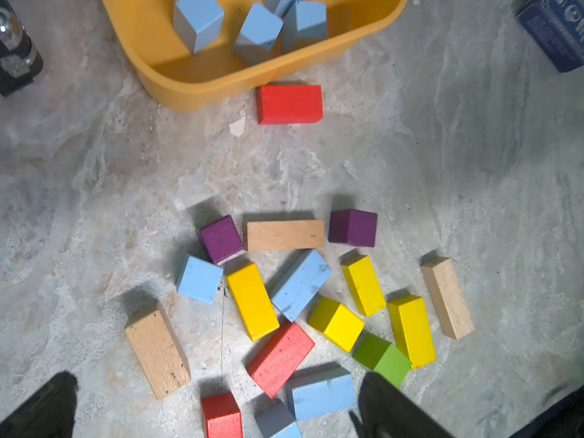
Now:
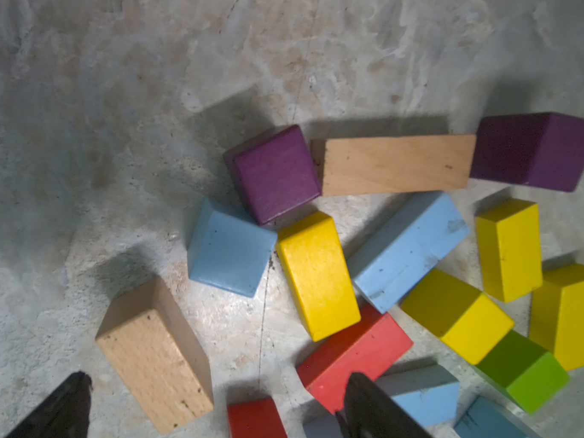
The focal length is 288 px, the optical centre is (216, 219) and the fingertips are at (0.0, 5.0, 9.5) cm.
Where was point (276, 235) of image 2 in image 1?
[223, 269]
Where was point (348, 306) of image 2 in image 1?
[271, 317]
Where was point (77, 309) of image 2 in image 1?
[108, 323]
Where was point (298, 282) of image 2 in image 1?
[239, 300]
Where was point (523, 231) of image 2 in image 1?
[365, 271]
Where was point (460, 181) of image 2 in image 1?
[320, 243]
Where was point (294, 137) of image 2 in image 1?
[229, 219]
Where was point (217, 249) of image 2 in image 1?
[191, 276]
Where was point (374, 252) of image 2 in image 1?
[281, 284]
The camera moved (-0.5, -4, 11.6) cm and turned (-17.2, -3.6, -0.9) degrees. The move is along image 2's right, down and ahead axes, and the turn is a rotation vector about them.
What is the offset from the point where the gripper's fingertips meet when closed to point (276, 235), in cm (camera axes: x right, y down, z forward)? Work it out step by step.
Same point in image 1: (223, 269)
Lens distortion: small, but non-square pixels can throw off triangulation
Estimated depth ≈ 12.1 cm
Right of the camera = (x − centre x) × depth ÷ focal length = (276 − 216) × 12.1 ÷ 288 = 2.5 cm
Down from the camera = (y − centre y) × depth ÷ focal length = (235 − 219) × 12.1 ÷ 288 = 0.7 cm
From the fingertips = (right, down, depth) − fingertips = (2.5, 0.7, 12.1) − (0.0, 5.0, 9.5) = (2.5, -4.3, 2.6) cm
Between the fingers? no
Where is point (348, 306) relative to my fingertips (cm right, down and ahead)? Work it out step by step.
Same point in image 1: (271, 317)
Lens distortion: small, but non-square pixels can throw off triangulation
Estimated depth ≈ 15.2 cm
Right of the camera ≈ 7.0 cm
Down from the camera ≈ 4.3 cm
From the fingertips = (right, down, depth) − fingertips = (7.0, 4.3, 15.2) − (0.0, 5.0, 9.5) = (7.0, -0.7, 5.7) cm
Between the fingers? no
